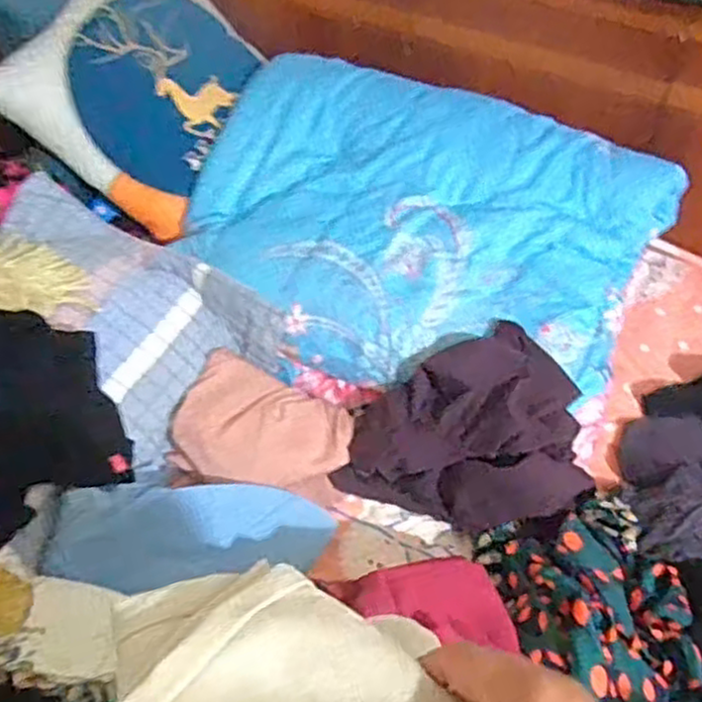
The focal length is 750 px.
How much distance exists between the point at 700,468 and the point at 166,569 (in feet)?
2.15

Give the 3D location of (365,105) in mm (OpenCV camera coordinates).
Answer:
(22, -365, 1104)

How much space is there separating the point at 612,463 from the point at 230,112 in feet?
2.46

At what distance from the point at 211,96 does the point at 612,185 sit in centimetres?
59.5

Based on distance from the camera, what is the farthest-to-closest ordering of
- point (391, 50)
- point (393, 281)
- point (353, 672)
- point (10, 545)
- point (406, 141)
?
point (391, 50)
point (406, 141)
point (393, 281)
point (10, 545)
point (353, 672)

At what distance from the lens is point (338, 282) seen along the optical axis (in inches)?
38.29

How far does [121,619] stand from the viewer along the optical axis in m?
0.35

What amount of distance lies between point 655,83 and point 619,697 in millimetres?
801

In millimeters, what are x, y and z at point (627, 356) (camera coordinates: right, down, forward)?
(387, 8, 1029)

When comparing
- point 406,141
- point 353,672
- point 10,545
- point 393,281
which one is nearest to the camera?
point 353,672

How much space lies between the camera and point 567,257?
96.5 centimetres

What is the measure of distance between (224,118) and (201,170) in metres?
0.09

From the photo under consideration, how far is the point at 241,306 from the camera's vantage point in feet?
3.25

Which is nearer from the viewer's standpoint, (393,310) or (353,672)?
(353,672)

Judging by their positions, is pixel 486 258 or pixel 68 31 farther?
pixel 68 31

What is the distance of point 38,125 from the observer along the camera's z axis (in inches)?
40.93

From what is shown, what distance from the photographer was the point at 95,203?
111.9cm

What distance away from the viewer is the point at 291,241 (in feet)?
3.35

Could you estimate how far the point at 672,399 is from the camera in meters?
0.99

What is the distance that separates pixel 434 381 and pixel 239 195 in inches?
16.22

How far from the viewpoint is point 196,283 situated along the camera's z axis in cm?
101.3

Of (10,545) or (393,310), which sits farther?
(393,310)

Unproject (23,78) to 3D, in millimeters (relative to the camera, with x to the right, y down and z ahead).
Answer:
(-447, -372, 1034)
